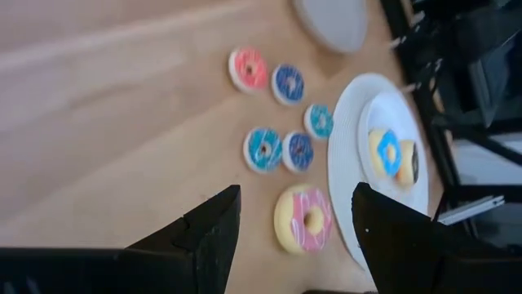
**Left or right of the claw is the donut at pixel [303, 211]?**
Right.

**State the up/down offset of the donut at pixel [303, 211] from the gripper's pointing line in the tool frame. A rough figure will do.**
Down 12 cm.

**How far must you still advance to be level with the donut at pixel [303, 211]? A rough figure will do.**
17 cm.

